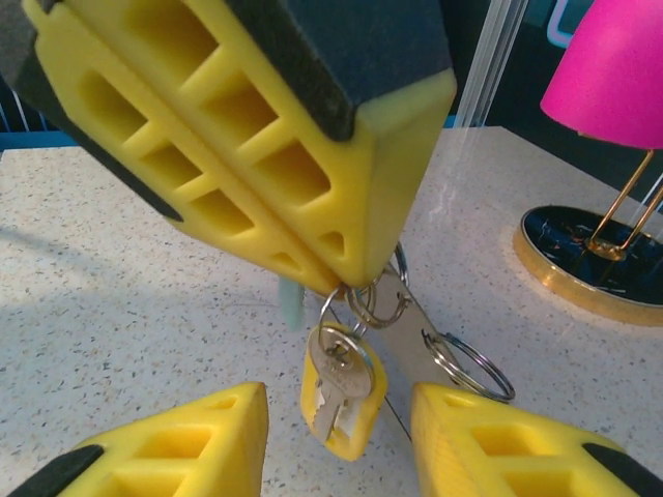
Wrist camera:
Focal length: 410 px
(1) Looking at this photo, is pixel x=646, y=189 or pixel x=633, y=134 farther from where the picture was taken?
Solution: pixel x=646, y=189
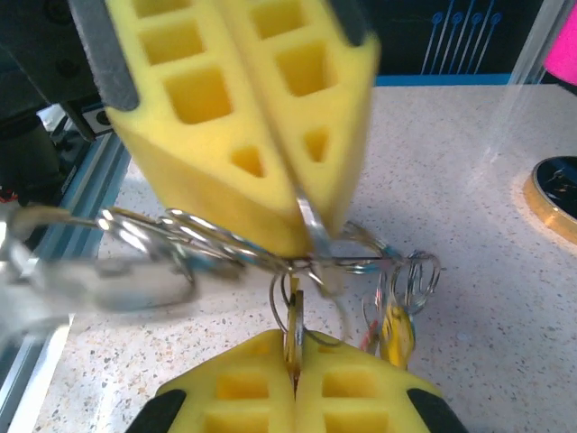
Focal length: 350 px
(2) Looking at this photo, is pixel x=378, y=148 or pixel x=280, y=18 farther from where the picture was taken?
Solution: pixel x=378, y=148
